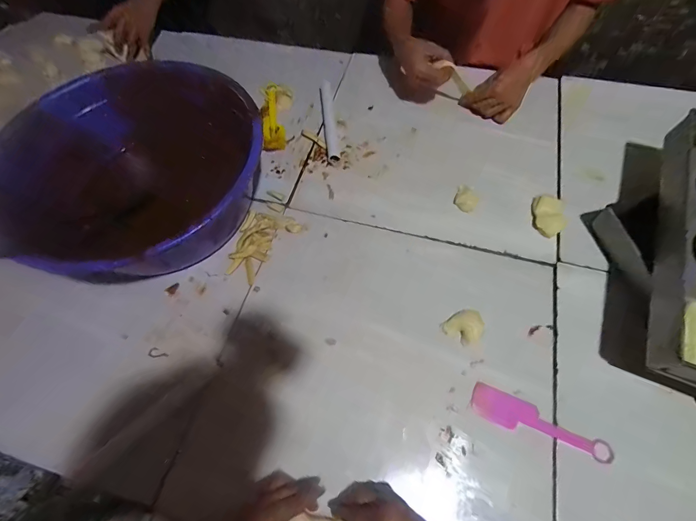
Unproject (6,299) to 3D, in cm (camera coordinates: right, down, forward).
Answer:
(-67.4, 7.6, 65.1)

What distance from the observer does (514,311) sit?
54.1cm

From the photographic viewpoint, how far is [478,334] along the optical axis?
0.504 m

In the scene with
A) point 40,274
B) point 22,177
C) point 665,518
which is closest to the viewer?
point 665,518

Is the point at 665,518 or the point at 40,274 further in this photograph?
the point at 40,274

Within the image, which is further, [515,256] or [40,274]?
[40,274]

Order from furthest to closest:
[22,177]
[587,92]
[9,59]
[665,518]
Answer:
[9,59], [587,92], [22,177], [665,518]

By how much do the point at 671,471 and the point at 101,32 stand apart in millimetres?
1390

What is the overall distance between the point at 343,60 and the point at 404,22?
16.5cm

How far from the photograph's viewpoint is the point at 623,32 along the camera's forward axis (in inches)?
38.58

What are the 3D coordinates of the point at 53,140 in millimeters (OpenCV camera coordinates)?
(-522, -213, 587)

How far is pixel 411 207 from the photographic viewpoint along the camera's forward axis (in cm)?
63.5

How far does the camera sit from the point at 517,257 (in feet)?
1.901

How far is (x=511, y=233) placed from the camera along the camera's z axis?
0.608 m

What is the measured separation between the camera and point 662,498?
0.481 meters

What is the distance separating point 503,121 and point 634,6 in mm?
681

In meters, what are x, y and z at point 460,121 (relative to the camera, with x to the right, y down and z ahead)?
(0.242, -0.299, 0.709)

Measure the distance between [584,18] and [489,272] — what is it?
54.5cm

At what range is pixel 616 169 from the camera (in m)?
0.680

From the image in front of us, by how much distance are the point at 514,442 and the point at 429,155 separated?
0.521m

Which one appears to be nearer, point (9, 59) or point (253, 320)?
point (253, 320)

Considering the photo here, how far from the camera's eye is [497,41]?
75.5 cm

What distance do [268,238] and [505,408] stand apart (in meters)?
0.464
